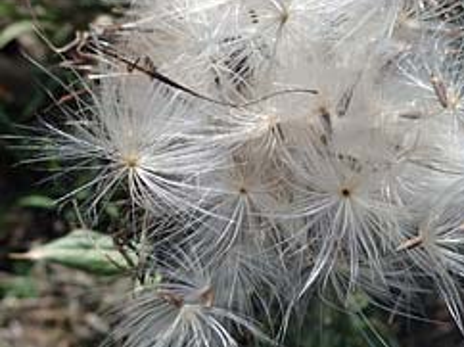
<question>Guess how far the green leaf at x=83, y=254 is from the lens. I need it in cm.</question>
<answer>29.4</answer>
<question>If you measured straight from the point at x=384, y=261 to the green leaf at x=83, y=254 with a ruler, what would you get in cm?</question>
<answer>5.7</answer>
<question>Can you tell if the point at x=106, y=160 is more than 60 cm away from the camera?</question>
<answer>No.</answer>
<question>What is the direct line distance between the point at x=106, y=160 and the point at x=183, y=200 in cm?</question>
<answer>2.0</answer>
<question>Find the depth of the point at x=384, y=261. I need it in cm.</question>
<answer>26.9</answer>
